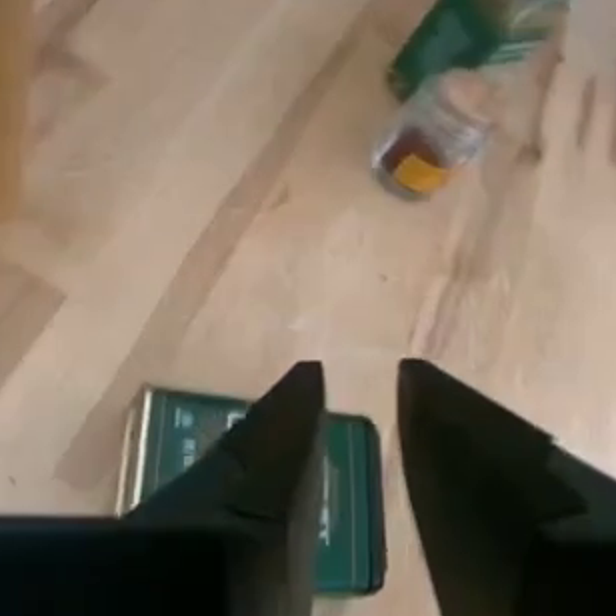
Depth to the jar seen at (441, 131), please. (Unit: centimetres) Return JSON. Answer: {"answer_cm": 29.2}
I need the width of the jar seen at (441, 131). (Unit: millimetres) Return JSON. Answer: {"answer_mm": 41}
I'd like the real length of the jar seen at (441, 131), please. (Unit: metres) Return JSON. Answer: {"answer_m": 0.067}
